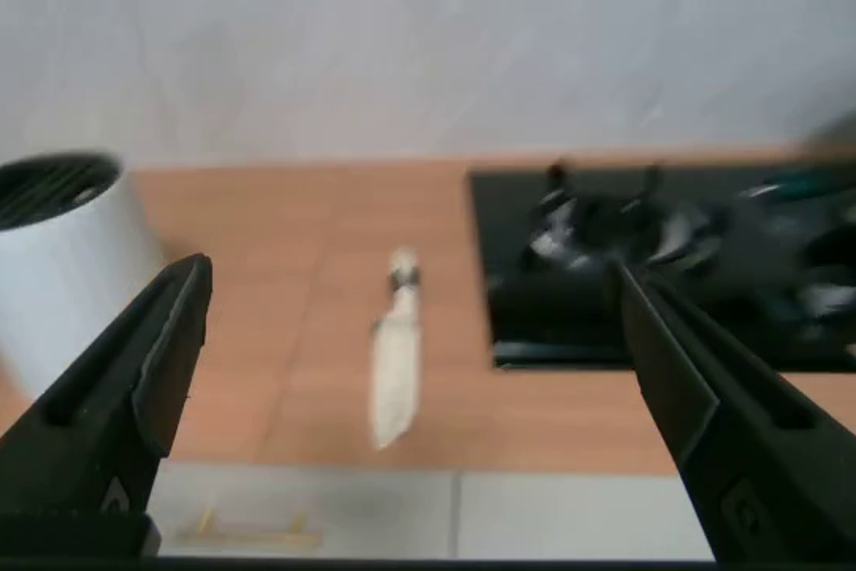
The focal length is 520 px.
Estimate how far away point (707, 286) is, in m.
0.540
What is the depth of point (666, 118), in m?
0.847
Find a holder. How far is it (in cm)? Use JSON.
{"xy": [49, 262], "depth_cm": 37.4}
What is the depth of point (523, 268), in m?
0.576
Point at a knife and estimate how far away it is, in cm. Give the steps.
Position in the image: (395, 349)
Endpoints: (371, 347), (420, 350)
Span in pixels = sqrt((420 - 371)**2 + (350 - 347)**2) = 49 px
Actual span ~ 4.7 cm
Depth = focal length * actual span / span in pixels = 520 * 4.7 / 49 = 49.9 cm
